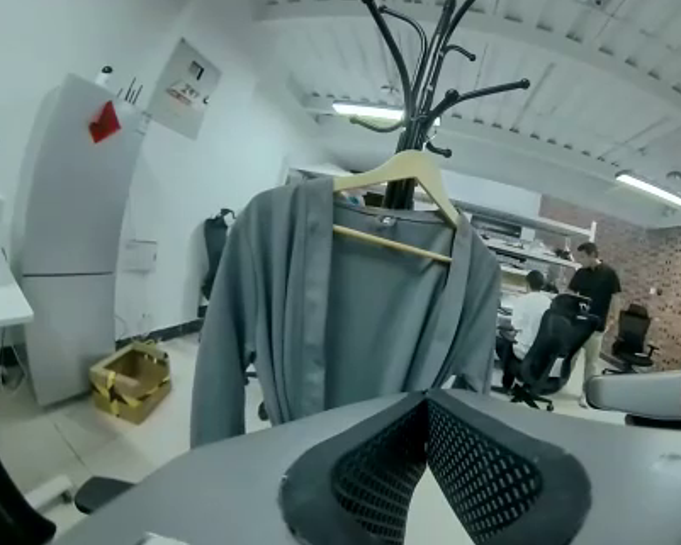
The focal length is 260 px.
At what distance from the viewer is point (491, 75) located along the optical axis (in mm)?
1614

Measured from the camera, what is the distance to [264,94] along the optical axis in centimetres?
233.6

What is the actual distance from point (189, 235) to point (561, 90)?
3387mm

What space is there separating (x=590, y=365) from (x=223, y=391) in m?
2.808

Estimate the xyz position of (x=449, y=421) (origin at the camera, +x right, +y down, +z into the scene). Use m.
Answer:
(0.038, 0.058, 0.084)

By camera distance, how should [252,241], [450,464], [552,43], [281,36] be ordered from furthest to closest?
[281,36] → [552,43] → [252,241] → [450,464]

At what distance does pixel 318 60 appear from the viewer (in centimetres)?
228.2

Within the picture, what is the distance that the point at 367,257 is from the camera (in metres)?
0.381

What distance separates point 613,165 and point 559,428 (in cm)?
391.8

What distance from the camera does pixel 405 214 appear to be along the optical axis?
0.391m

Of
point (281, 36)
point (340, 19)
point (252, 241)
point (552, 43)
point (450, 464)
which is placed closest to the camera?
point (450, 464)

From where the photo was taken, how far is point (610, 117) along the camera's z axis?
126.1 cm

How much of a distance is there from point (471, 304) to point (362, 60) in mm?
2743

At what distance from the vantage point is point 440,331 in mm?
374

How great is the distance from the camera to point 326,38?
74.81 inches

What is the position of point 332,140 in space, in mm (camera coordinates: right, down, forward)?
(-206, -2012, 3723)

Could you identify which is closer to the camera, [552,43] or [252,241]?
[252,241]

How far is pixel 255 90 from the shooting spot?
2.201m

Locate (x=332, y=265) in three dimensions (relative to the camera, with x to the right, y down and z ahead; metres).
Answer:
(-0.012, -0.010, 0.373)

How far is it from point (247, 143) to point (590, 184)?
4276 mm

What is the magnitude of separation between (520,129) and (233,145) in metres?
3.063

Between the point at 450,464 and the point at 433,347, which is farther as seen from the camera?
the point at 433,347

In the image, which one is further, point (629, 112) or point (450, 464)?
point (629, 112)
